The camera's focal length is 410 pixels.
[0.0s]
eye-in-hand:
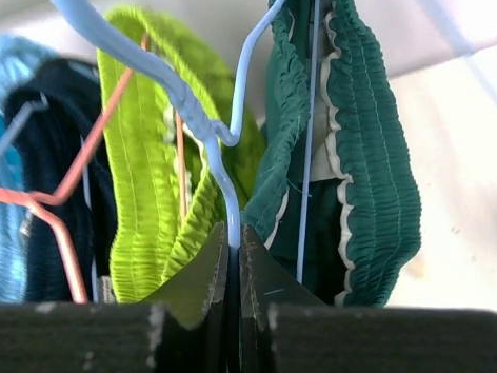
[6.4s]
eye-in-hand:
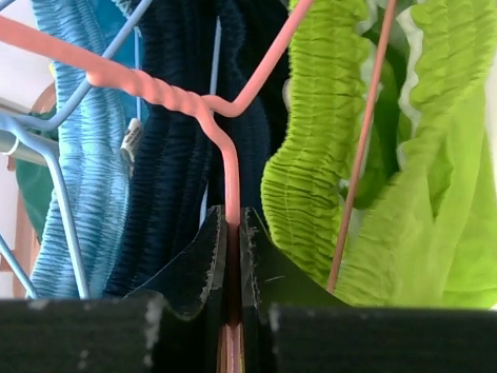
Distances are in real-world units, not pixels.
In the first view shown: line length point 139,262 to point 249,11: 302 millimeters
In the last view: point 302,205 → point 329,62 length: 71 millimeters
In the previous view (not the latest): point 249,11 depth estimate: 440 millimeters
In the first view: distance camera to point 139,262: 264 millimeters
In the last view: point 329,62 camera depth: 202 millimeters
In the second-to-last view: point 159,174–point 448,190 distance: 388 millimeters
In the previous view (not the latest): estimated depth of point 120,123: 296 millimeters
